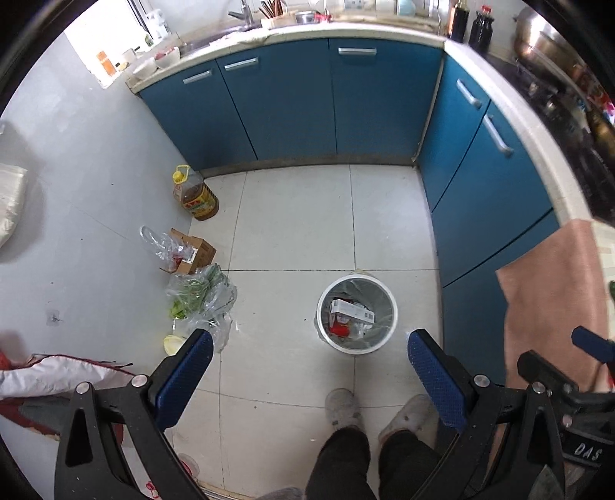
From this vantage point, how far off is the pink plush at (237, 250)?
I can't see the pink plush here.
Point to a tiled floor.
(291, 239)
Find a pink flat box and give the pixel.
I can't tell, because I don't see any pink flat box.
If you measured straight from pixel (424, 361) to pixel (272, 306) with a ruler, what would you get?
95.1 cm
